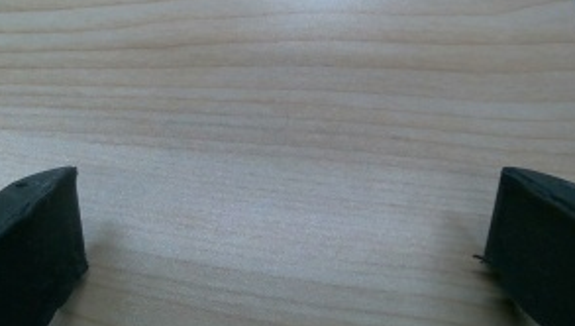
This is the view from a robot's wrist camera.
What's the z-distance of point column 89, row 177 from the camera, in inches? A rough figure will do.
Point column 89, row 177 sits about 4 inches away.

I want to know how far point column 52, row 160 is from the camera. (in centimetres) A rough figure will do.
11 centimetres.

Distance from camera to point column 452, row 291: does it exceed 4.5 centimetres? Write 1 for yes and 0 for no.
1

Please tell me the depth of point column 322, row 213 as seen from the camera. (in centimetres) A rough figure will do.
Point column 322, row 213 sits about 11 centimetres away.

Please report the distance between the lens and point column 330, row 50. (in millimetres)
Maybe 128 millimetres.

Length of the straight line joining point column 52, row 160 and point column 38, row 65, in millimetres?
33 millimetres or so.

